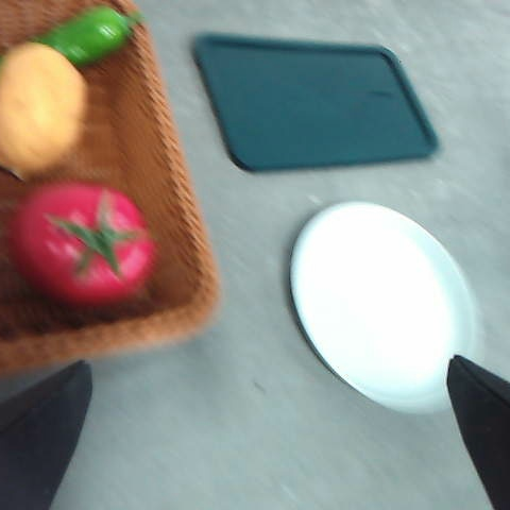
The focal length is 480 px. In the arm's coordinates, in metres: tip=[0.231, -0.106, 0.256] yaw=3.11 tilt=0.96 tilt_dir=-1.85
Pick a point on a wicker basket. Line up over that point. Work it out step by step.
Wicker basket: pixel (179, 202)
Where the gripper would land: (153, 487)
Offset right in the picture ≈ -0.013 m (measured in the arm's xy plane; from this camera angle, the point appears right of the landing spot)
Offset up in the picture ≈ 0.173 m
Picture right, in the arm's axes = (cos(yaw), sin(yaw)) = (cos(3.11), sin(3.11)) = (-1.000, 0.032)
Picture up, in the arm's axes = (-sin(yaw), cos(yaw)) = (-0.032, -1.000)
Move = offset right × picture right + offset up × picture up = -0.013 × (-1.000, 0.032) + 0.173 × (-0.032, -1.000) = (0.007, -0.173) m
New position = tip + move = (0.231, -0.106) + (0.007, -0.173) = (0.238, -0.279) m
Distance to move = √(0.007² + (-0.173)²) = 0.173 m
Lined up before the move (within 0.02 m)? 0.173 ≥ 0.02, so no
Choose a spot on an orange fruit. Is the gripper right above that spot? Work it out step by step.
Orange fruit: pixel (35, 107)
Where the gripper would land: (153, 487)
Offset right in the picture ≈ -0.114 m
Offset up in the picture ≈ 0.211 m
Picture right, in the arm's axes = (cos(yaw), sin(yaw)) = (cos(3.11), sin(3.11)) = (-1.000, 0.032)
Picture up, in the arm's axes = (-sin(yaw), cos(yaw)) = (-0.032, -1.000)
Move = offset right × picture right + offset up × picture up = -0.114 × (-1.000, 0.032) + 0.211 × (-0.032, -1.000) = (0.107, -0.215) m
New position = tip + move = (0.231, -0.106) + (0.107, -0.215) = (0.338, -0.321) m
Distance to move = √(0.107² + (-0.215)²) = 0.240 m
Lined up (within 0.02 m)? 0.240 ≥ 0.02, so no
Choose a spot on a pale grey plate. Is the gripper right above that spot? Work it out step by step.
Pale grey plate: pixel (383, 302)
Where the gripper would land: (153, 487)
Offset right in the picture ≈ 0.187 m
Offset up in the picture ≈ 0.159 m
Picture right, in the arm's axes = (cos(yaw), sin(yaw)) = (cos(3.11), sin(3.11)) = (-1.000, 0.032)
Picture up, in the arm's axes = (-sin(yaw), cos(yaw)) = (-0.032, -1.000)
Move = offset right × picture right + offset up × picture up = 0.187 × (-1.000, 0.032) + 0.159 × (-0.032, -1.000) = (-0.192, -0.153) m
New position = tip + move = (0.231, -0.106) + (-0.192, -0.153) = (0.039, -0.259) m
Distance to move = √((-0.192)² + (-0.153)²) = 0.246 m
Lined up (within 0.02 m)? 0.246 ≥ 0.02, so no
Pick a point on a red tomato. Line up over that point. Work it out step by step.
Red tomato: pixel (84, 242)
Where the gripper would land: (153, 487)
Offset right in the picture ≈ -0.066 m
Offset up in the picture ≈ 0.118 m
Picture right, in the arm's axes = (cos(yaw), sin(yaw)) = (cos(3.11), sin(3.11)) = (-1.000, 0.032)
Picture up, in the arm's axes = (-sin(yaw), cos(yaw)) = (-0.032, -1.000)
Move = offset right × picture right + offset up × picture up = -0.066 × (-1.000, 0.032) + 0.118 × (-0.032, -1.000) = (0.062, -0.120) m
New position = tip + move = (0.231, -0.106) + (0.062, -0.120) = (0.293, -0.226) m
Distance to move = √(0.062² + (-0.120)²) = 0.135 m
Lined up before the move (within 0.02 m)? 0.135 ≥ 0.02, so no
